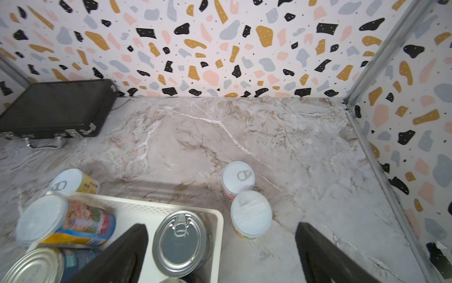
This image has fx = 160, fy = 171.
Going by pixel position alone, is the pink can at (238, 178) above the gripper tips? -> Yes.
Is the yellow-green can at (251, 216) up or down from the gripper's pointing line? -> Down.
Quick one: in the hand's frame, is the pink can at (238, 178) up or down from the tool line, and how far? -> Down: 141 millimeters.
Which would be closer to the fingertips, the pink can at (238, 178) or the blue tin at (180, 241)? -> The blue tin.
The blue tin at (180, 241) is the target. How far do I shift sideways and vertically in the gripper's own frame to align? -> Left: 68 millimeters and down: 159 millimeters.
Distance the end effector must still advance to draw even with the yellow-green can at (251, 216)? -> About 139 millimeters.
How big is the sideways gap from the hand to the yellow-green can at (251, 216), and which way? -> Right: 51 millimeters.
